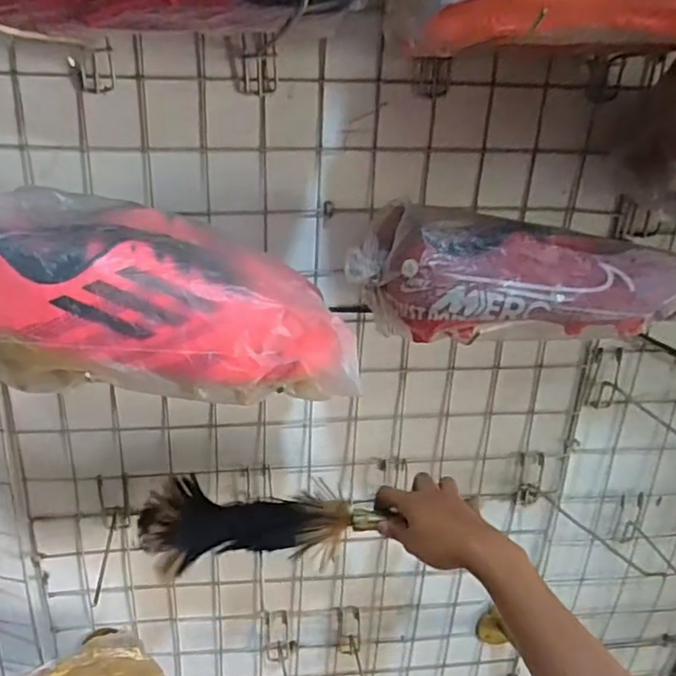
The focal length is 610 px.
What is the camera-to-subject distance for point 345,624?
0.724 metres

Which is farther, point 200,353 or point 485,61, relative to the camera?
point 485,61

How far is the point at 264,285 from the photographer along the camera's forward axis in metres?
0.435

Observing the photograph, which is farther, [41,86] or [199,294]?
[41,86]

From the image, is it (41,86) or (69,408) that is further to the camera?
(69,408)

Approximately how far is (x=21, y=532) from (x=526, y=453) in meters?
0.561

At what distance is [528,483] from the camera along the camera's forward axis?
0.719m

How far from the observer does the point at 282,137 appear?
0.566 metres

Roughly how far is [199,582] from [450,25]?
1.878 ft

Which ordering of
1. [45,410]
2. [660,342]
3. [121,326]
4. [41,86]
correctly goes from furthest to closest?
[660,342] > [45,410] > [41,86] > [121,326]

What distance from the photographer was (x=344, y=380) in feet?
1.369

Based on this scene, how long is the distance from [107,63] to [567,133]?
0.402 meters

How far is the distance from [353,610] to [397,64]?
581 mm

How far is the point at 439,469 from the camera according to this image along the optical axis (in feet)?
2.259

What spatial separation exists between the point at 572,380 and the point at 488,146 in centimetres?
26.3

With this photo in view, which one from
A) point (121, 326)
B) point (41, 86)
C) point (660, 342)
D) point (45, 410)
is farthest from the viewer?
point (660, 342)

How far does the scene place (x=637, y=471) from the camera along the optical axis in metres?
0.747

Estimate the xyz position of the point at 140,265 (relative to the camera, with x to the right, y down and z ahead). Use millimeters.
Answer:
(-129, -43, 392)

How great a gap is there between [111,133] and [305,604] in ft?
1.784

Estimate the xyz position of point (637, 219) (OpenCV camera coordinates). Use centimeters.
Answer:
(27.7, -10.2, 65.2)

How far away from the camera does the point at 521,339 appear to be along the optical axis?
664mm

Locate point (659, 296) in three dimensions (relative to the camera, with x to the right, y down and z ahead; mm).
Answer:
(229, -22, 491)

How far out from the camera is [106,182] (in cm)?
53.9
